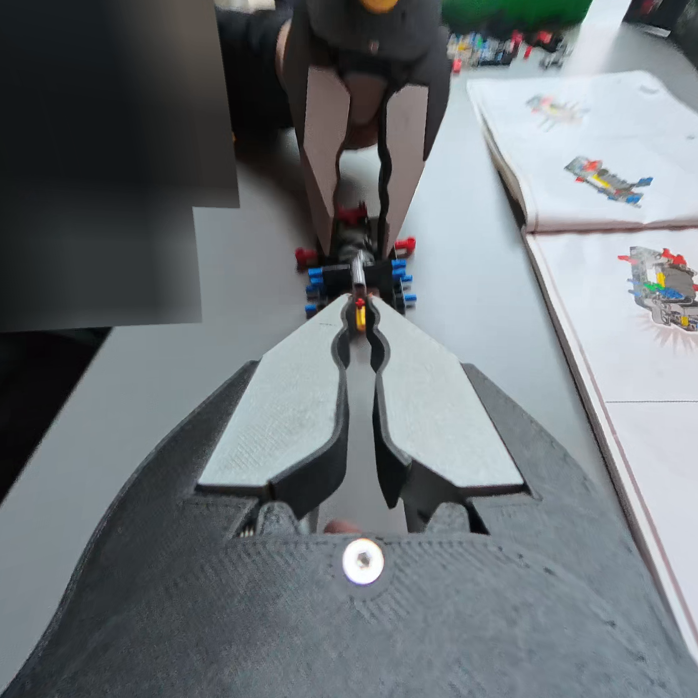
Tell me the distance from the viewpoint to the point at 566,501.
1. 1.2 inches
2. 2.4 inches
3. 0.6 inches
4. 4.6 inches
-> 2. 2.4 inches
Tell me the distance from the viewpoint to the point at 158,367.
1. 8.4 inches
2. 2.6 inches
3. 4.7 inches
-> 1. 8.4 inches
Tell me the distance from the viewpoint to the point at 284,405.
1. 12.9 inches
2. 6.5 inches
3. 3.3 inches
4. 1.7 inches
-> 3. 3.3 inches
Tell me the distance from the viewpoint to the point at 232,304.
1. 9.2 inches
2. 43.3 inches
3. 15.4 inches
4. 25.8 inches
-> 1. 9.2 inches
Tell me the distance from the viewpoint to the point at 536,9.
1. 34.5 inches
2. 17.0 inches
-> 2. 17.0 inches
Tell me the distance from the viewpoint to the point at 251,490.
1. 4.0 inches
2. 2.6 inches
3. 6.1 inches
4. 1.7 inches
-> 2. 2.6 inches
